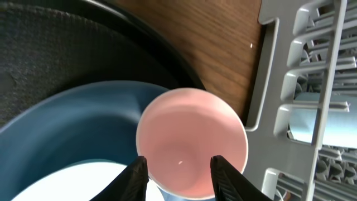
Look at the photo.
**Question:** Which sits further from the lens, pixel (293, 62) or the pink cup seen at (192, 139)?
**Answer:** Pixel (293, 62) is the farther one.

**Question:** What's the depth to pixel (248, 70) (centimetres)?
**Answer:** It's roughly 25.5cm from the lens.

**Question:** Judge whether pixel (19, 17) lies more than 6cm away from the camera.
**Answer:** Yes

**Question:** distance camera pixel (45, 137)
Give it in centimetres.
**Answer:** It's 13.7cm away.

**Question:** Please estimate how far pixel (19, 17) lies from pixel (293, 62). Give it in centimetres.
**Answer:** Looks like 26.5cm.

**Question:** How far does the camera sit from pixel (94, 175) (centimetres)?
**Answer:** Looks like 13.8cm.

